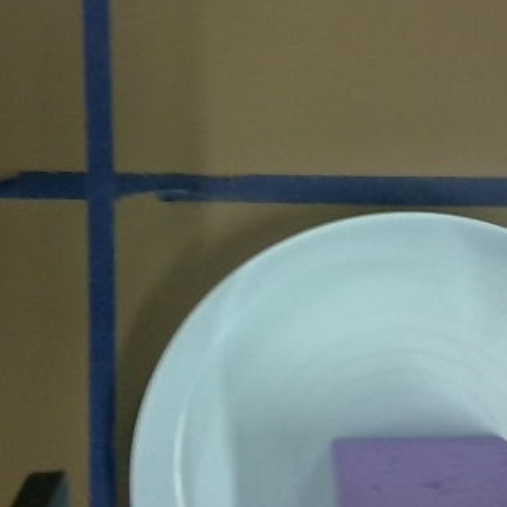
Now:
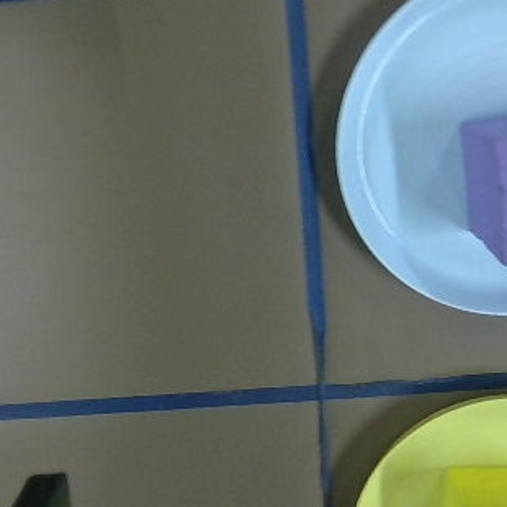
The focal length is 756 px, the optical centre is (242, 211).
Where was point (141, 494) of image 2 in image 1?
out of view
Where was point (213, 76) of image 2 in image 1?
out of view
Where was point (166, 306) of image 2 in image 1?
out of view
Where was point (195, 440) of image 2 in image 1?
out of view
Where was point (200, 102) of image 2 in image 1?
out of view
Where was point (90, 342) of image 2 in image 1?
out of view
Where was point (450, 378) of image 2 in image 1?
out of view
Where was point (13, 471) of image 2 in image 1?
out of view
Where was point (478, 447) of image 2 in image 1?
out of view
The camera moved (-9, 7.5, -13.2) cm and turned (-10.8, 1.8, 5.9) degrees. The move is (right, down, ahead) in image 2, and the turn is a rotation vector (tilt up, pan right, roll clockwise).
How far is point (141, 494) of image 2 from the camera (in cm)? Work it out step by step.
Match in image 1: out of view, so can't triangulate
Estimated depth ≈ 47.5 cm
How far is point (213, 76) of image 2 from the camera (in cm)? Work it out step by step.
Match in image 1: out of view, so can't triangulate
Estimated depth ≈ 41.6 cm
